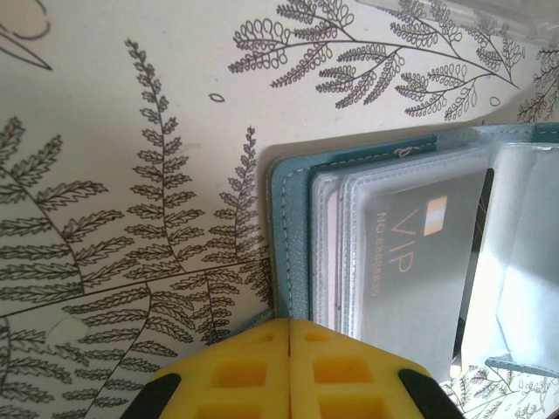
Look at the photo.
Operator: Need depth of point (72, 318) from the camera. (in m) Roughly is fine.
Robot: 0.07 m
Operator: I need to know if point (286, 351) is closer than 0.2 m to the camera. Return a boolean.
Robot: true
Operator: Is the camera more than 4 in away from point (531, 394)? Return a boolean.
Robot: true
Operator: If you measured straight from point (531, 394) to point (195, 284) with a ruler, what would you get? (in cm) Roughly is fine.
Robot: 27 cm
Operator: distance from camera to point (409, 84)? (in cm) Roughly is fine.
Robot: 10 cm
